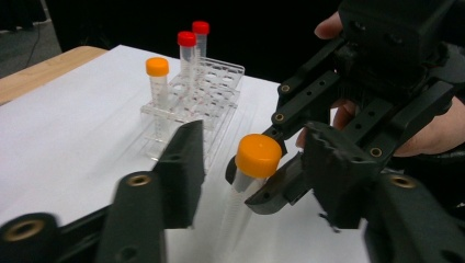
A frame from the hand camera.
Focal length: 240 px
0.05 m of clearance, enough for the orange cap located at (x=259, y=155)? True or false?
=> true
Looking at this photo, what's the depth of the orange cap located at (x=259, y=155)?
=> Maybe 0.112 m.
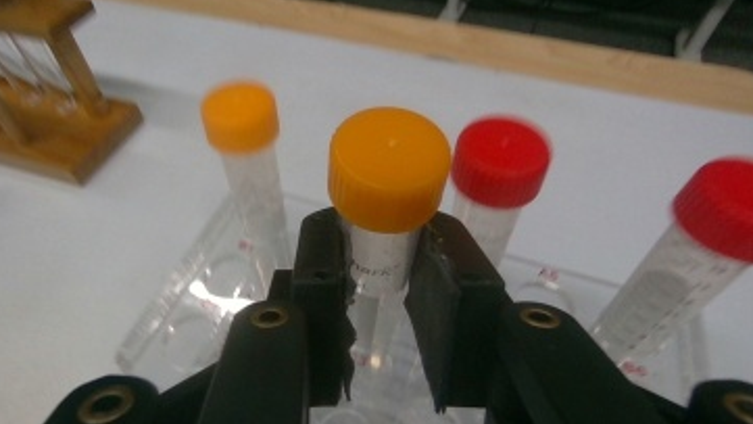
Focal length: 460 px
Looking at this photo, what's the depth of the orange cap located at (x=240, y=113)?
=> Maybe 0.121 m.
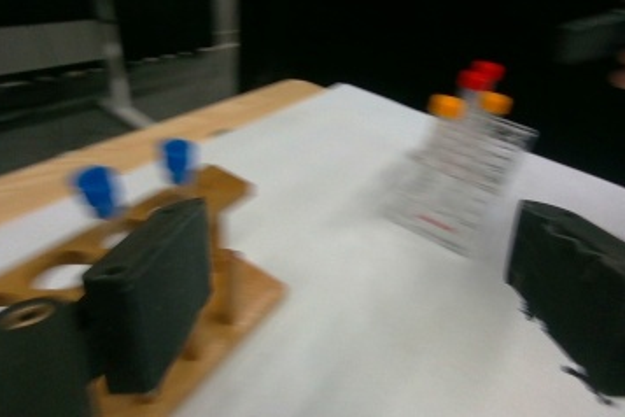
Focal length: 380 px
Looking at this photo, what's the depth of the blue cap located at (x=93, y=181)?
=> Maybe 0.156 m.
